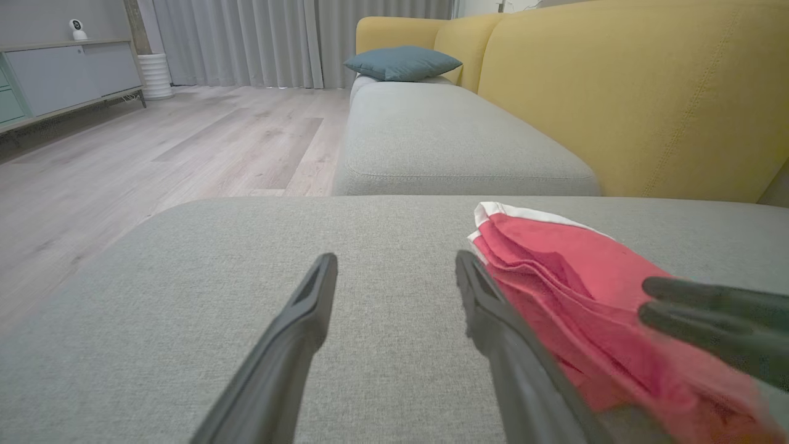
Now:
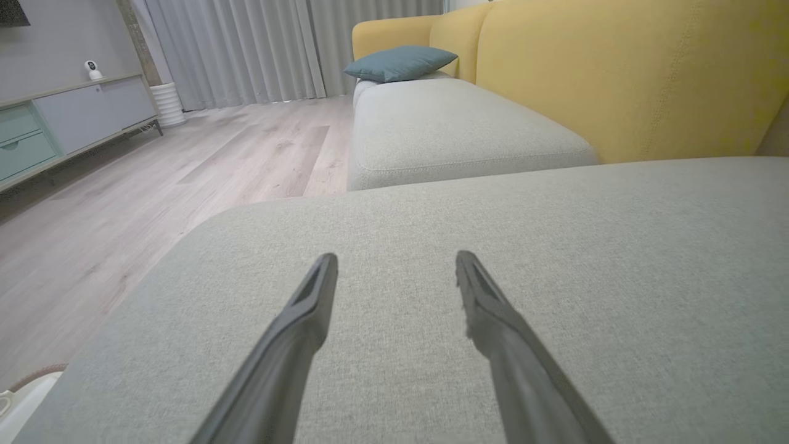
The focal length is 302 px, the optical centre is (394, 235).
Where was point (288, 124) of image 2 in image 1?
[280, 112]
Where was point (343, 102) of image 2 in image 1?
[340, 96]
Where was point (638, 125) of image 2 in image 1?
[646, 158]
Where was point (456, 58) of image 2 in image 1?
[460, 65]
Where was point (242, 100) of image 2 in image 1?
[236, 80]
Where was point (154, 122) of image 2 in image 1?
[138, 92]
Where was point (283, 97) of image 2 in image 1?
[279, 83]
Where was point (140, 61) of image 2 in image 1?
[130, 27]
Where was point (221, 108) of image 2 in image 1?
[212, 86]
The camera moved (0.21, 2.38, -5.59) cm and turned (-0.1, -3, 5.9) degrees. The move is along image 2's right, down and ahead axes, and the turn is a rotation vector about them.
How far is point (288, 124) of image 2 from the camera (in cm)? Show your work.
In image 1: (280, 112)
Lens distortion: small
Corrected for the turn = (280, 112) rotated by (0.1, 3, -5.9) degrees = (286, 125)
Parallax in x = 286 - 288 = -2 px, too small to triangulate
Estimated depth ~ 243.8 cm
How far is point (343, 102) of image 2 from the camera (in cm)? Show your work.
In image 1: (340, 96)
Lens distortion: small
Corrected for the turn = (340, 96) rotated by (0.1, 3, -5.9) degrees = (342, 102)
Parallax in x = 342 - 343 = -1 px, too small to triangulate
Estimated depth ~ 310.1 cm
